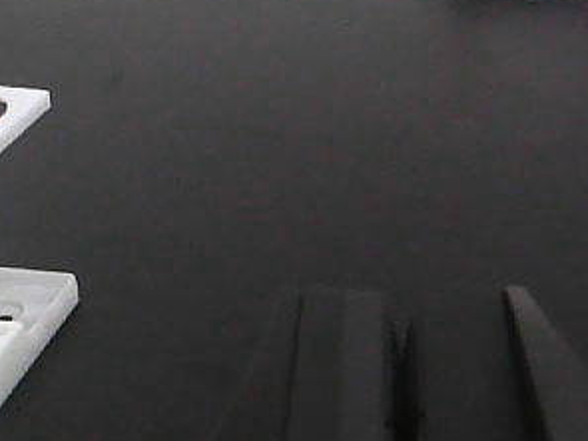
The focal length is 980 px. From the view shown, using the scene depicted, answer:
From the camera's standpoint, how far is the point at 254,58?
628mm

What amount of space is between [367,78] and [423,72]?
0.116 feet

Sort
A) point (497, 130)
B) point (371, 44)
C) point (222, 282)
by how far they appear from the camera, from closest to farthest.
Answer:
point (222, 282) < point (497, 130) < point (371, 44)

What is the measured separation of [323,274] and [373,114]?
0.15 m

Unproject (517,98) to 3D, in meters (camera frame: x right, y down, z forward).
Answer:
(0.130, -0.070, 0.560)

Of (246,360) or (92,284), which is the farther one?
(92,284)

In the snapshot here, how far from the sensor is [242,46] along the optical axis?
648mm

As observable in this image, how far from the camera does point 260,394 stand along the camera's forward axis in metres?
0.10

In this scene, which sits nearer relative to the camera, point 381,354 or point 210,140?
point 381,354

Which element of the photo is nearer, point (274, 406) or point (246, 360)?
point (274, 406)

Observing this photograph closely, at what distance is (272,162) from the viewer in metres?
0.51

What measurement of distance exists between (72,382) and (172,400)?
40mm

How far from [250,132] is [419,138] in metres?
0.09

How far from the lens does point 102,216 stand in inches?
18.81

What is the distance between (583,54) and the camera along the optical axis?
1.989 ft

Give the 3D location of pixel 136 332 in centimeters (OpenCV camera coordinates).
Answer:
(-6.1, 4.3, 40.4)

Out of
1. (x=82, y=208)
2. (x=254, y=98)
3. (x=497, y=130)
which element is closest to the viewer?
(x=82, y=208)

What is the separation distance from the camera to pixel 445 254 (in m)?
0.43

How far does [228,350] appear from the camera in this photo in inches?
15.41

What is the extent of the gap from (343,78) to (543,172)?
0.16 m

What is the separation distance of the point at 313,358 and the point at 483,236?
13.96 inches

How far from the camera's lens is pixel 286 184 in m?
0.49

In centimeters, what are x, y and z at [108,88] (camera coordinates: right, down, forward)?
(-11.1, -7.9, 60.2)
